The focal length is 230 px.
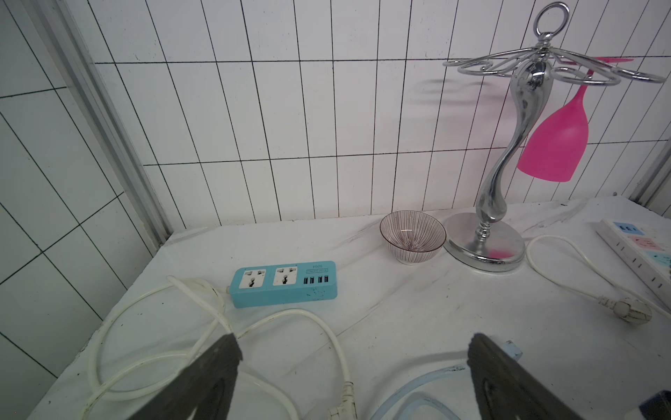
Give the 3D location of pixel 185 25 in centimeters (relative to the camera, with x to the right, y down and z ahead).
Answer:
(-23.9, -25.5, 34.6)

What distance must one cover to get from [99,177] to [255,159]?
25.0cm

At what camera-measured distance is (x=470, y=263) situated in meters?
0.411

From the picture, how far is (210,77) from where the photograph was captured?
38.5 cm

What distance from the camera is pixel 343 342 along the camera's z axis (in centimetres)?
30.9

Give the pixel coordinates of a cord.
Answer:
(439, 373)

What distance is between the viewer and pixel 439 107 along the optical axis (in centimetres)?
45.2

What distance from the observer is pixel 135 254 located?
17.81 inches

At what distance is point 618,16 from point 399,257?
53.5 centimetres

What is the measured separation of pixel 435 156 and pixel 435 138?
0.128 feet

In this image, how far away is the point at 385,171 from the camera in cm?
50.6

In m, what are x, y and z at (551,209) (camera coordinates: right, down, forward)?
(0.485, -0.005, 0.561)

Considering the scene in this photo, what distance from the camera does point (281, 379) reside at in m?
0.273

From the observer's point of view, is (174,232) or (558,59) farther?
(174,232)

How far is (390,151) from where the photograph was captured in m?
0.485

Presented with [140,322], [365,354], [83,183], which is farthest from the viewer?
[83,183]

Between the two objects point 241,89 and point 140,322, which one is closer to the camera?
point 140,322

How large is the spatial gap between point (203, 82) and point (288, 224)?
0.917 ft
